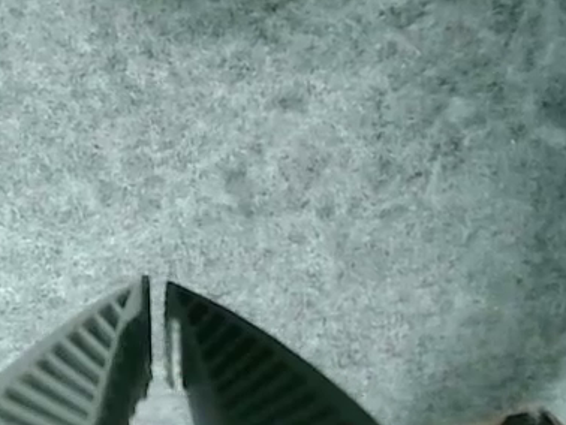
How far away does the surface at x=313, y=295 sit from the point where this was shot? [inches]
8.4 inches.
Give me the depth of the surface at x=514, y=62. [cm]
19.0 centimeters.
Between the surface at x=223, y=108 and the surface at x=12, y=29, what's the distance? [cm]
5.8 centimeters.
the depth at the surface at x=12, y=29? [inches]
6.4 inches.
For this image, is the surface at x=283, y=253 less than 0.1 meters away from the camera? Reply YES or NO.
NO.
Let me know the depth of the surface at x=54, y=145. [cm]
17.8 centimeters.
